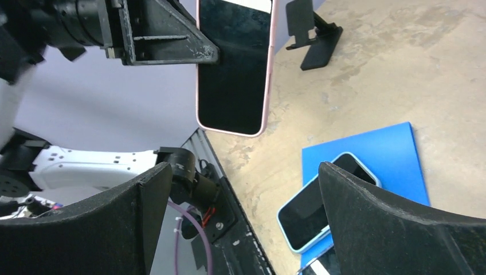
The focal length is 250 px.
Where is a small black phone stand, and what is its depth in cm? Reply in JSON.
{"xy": [304, 20], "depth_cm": 50.1}
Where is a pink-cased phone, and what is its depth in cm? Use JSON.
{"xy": [274, 12], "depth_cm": 20.7}
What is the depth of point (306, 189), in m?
0.373
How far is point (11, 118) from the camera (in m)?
0.348
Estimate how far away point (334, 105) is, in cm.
45.2
